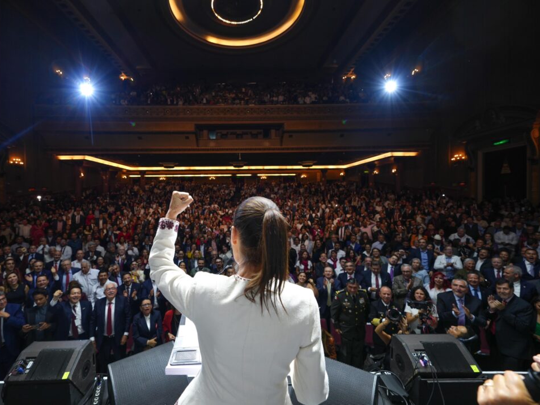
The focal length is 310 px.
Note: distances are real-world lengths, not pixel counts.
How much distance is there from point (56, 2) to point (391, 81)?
54.9 feet

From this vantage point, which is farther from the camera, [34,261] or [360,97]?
[360,97]

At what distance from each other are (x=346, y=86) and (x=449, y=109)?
5.65 meters

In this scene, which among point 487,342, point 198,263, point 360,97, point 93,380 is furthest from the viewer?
point 360,97

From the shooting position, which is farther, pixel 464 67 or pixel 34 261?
pixel 464 67

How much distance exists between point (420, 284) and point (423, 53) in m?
14.9

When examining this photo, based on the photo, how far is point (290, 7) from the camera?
15705 mm

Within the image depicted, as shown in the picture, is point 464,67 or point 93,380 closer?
point 93,380

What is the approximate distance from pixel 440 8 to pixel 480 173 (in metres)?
7.64

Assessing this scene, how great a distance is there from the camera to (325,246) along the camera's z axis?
7779 millimetres

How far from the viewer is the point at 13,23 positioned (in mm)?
12355

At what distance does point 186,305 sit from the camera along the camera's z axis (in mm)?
943

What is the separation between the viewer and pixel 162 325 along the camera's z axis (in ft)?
13.9

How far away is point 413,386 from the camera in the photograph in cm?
248

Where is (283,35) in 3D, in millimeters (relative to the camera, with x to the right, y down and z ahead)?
(653, -9184, 17100)

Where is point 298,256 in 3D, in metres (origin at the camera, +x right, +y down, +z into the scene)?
(0.61, 1.25, 7.17)

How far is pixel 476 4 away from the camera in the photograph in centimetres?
1256

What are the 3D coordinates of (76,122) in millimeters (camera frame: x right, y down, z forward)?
(-9474, -3906, 14103)

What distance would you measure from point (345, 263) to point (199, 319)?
4.87 m

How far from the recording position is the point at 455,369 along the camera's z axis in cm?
248

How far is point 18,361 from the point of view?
2.18m

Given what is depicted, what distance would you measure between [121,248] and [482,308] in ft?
21.9

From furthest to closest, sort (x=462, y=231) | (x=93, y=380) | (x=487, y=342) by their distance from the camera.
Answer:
(x=462, y=231) → (x=487, y=342) → (x=93, y=380)
